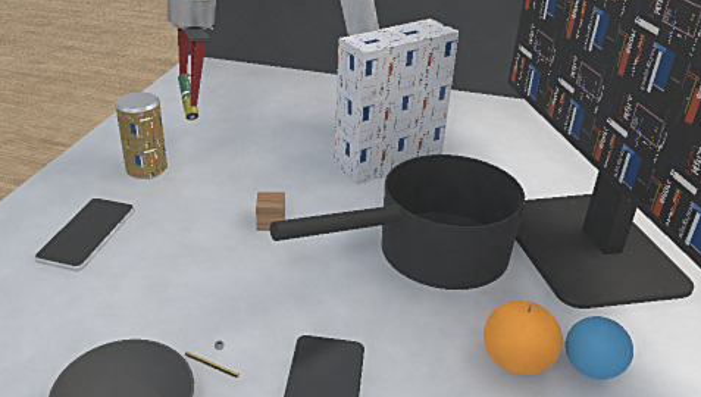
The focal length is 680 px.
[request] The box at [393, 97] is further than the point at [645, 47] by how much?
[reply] 21.6 centimeters
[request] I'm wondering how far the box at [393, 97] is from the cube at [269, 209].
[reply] 24.7 centimeters
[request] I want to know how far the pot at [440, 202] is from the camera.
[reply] 97.2 centimeters
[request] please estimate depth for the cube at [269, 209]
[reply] 91.1 centimeters
